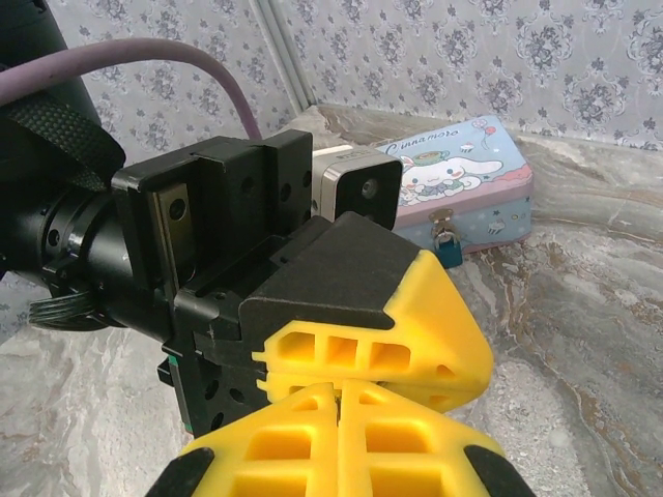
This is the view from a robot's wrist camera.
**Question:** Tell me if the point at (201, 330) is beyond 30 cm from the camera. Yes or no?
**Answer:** no

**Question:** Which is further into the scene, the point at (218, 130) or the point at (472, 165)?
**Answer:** the point at (218, 130)

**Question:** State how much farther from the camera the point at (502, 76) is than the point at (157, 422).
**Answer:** 12.8 cm

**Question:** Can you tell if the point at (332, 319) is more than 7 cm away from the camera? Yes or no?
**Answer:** yes

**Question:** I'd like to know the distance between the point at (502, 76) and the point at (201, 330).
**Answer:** 54.5 cm

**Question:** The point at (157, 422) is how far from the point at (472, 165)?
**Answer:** 39.8 cm

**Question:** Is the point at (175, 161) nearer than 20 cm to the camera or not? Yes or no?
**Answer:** yes

